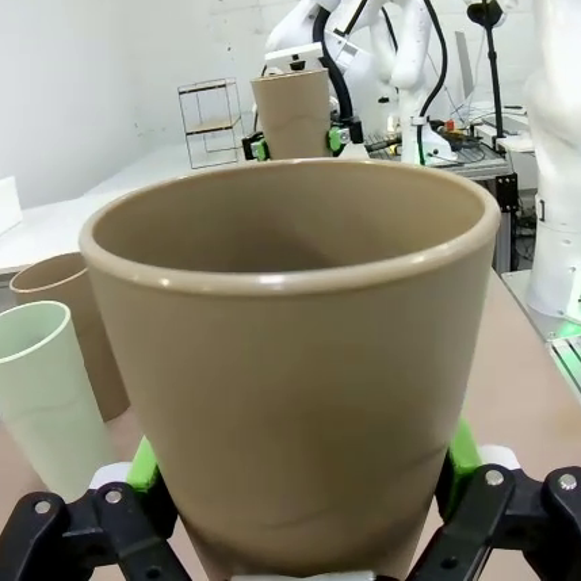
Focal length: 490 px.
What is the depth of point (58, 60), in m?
2.29
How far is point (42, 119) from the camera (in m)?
2.13
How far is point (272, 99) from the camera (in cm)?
49.0
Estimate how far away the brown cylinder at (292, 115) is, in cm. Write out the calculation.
Actual size ≈ 7.4 cm
Edges: (260, 118), (329, 112)
Size in the image = √((329 − 260)² + (118 − 112)²) = 69 px
Distance = focal length × actual size ÷ size in the image = 490 × 7.4 ÷ 69 = 52.6 cm
